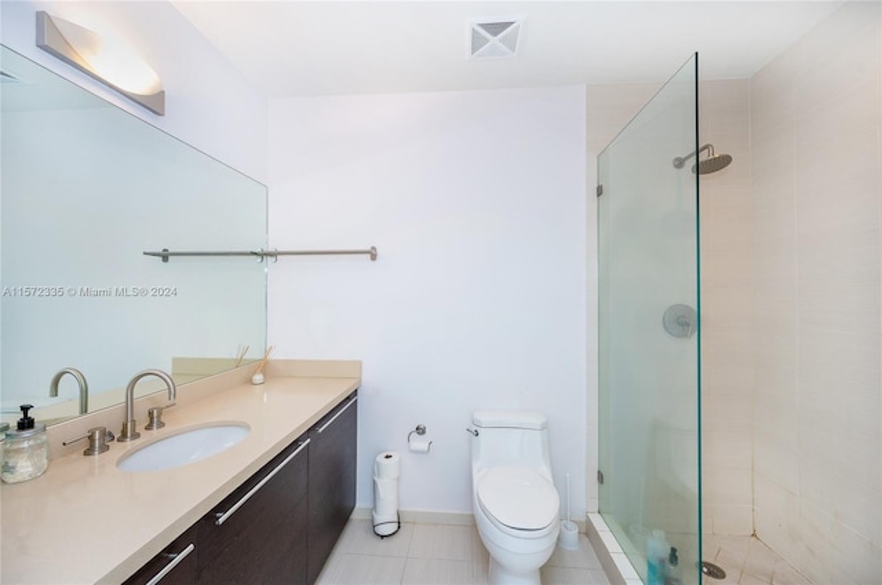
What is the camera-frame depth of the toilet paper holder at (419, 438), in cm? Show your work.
Edge pixels: (419, 423), (419, 453)
True size across the line of sight ~ 17.0 cm
Apparent size = 453 - 423 = 30 px
Focal length ~ 330 px
Depth = focal length * true size / apparent size = 330 * 17.0 / 30 = 187.0 cm
